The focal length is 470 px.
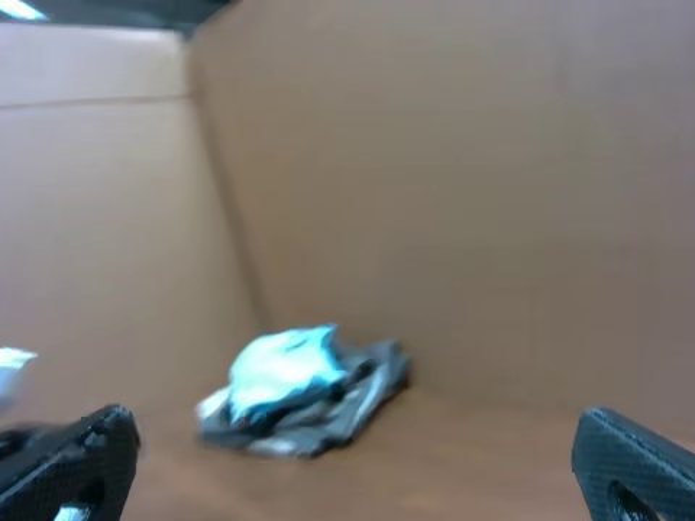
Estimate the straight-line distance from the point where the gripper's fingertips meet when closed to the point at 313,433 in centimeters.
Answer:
61.1

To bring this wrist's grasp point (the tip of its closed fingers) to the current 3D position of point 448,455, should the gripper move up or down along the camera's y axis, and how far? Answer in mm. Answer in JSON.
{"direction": "down", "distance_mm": 222}

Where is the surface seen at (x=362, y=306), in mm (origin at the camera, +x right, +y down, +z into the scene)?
(29, 87, 895)

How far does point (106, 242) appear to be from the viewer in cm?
98.2

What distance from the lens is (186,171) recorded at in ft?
3.613

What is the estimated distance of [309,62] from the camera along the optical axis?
84.4 cm

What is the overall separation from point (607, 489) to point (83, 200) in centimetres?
106.7

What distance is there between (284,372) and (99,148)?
0.646m

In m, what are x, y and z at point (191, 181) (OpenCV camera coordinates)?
(-0.365, -0.185, 1.107)

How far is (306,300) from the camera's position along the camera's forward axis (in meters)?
1.013

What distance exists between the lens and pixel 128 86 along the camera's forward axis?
1.033 meters

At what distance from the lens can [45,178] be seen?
922 millimetres

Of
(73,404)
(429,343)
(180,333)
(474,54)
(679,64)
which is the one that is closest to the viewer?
(679,64)

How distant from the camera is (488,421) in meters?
0.685

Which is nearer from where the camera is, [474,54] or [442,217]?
[474,54]

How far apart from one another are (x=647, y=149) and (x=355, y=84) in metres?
0.450

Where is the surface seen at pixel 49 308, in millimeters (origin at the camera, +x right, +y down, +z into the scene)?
(-573, 94, 909)

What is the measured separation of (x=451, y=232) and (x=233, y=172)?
587 millimetres

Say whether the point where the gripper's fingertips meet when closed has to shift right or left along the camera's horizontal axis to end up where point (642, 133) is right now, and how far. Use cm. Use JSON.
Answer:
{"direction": "right", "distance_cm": 32.9}

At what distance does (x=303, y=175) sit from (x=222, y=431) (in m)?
0.486

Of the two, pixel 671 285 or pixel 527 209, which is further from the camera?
pixel 527 209

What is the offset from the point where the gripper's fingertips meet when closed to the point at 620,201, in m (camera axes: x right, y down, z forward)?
(0.322, -0.104, 0.453)

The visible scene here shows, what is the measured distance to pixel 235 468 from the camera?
671mm

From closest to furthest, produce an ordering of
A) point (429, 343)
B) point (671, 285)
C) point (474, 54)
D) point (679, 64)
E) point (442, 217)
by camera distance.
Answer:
1. point (679, 64)
2. point (671, 285)
3. point (474, 54)
4. point (442, 217)
5. point (429, 343)

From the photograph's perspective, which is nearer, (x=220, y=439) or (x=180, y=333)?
(x=220, y=439)

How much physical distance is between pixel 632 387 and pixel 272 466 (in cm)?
48.7

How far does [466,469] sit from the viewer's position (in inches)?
22.65
